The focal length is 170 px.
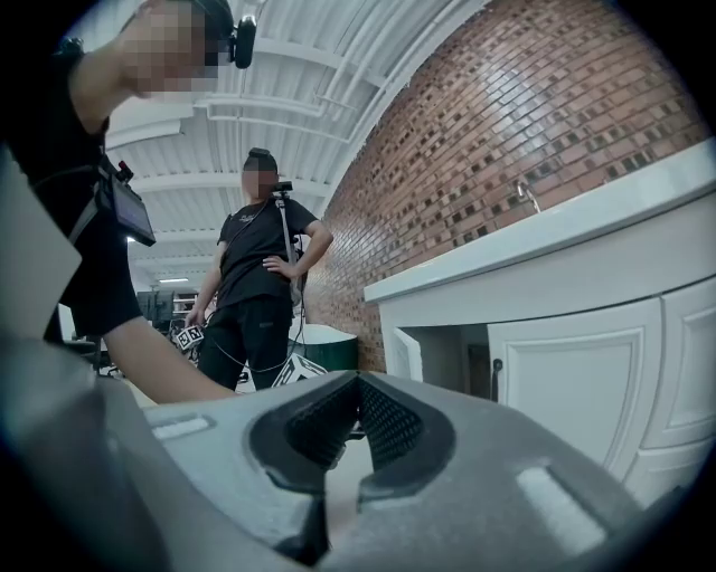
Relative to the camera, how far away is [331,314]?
7.681 ft

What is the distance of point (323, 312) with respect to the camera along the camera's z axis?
8.717 feet

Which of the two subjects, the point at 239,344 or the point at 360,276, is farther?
the point at 360,276

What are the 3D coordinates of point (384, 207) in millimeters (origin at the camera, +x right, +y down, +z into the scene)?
(196, -620, 1259)

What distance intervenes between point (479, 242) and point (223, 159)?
295.1 cm

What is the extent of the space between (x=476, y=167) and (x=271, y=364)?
1.29 meters

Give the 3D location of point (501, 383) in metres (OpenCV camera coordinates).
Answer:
(0.253, 0.175, 0.224)

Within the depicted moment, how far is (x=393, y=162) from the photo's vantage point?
1.13 m

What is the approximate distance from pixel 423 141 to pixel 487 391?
51.36 inches

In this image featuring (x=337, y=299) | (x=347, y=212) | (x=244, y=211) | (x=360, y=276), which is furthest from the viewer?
(x=337, y=299)

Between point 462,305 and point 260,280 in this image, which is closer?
point 462,305

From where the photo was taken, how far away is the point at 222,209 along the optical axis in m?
2.51

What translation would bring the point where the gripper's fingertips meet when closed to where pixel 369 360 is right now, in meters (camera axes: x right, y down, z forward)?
(0.103, 0.647, 1.403)

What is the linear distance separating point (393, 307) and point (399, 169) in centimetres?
109.9

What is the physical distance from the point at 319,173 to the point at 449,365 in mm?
2892

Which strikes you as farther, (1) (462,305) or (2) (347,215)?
(2) (347,215)

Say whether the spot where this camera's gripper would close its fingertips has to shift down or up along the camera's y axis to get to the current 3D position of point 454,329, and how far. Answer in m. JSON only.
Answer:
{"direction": "down", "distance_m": 0.038}

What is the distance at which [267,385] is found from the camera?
59.8 centimetres

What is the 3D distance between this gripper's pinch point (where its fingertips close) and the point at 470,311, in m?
0.29

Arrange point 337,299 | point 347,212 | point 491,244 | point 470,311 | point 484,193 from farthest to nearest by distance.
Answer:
point 337,299, point 347,212, point 484,193, point 470,311, point 491,244

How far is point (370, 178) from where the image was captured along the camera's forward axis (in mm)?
1406

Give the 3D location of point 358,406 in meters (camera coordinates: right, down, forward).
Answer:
(-0.001, 0.082, 0.100)

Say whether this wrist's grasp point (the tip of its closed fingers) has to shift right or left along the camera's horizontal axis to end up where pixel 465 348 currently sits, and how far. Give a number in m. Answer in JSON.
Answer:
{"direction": "right", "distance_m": 0.221}

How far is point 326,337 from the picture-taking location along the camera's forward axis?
1657 mm

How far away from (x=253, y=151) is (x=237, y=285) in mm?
702

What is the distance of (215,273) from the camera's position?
0.67 meters

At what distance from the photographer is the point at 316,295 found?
304.4 cm
